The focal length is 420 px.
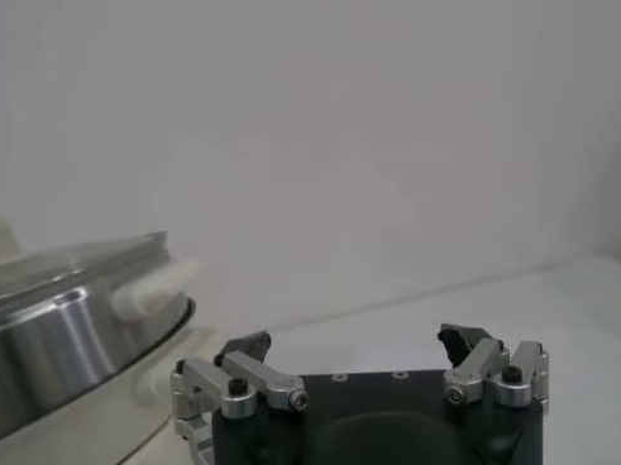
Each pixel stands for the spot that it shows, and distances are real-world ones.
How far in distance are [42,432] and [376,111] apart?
0.502 metres

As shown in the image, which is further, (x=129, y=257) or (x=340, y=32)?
(x=340, y=32)

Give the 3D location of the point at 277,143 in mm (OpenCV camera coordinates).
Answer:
(-47, -130, 616)

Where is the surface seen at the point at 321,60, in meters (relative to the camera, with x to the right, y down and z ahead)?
(0.016, -0.237, 0.576)

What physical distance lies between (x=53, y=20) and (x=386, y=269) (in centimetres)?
61.1

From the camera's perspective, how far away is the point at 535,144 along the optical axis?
555mm

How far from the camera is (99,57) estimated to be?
0.628 m

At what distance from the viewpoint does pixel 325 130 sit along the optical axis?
598mm

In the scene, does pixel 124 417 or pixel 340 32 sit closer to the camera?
pixel 124 417

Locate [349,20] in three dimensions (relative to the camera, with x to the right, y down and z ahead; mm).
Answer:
(53, -282, 556)

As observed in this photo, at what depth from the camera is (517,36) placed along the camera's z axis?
52.5 centimetres

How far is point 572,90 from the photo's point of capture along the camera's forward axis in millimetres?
530

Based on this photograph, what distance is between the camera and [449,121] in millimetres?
566

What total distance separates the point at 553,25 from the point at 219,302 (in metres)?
0.626

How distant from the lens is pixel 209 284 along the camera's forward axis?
0.694 metres

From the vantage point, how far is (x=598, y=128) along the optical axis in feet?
1.760

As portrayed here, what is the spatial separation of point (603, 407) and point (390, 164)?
1.277ft

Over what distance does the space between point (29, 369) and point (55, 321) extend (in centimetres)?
3.1

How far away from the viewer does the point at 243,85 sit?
0.604 meters

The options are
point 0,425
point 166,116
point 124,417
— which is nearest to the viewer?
point 0,425

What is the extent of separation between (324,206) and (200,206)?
0.194 m

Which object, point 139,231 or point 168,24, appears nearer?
point 168,24

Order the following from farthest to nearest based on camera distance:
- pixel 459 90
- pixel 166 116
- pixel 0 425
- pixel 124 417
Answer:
1. pixel 166 116
2. pixel 459 90
3. pixel 124 417
4. pixel 0 425
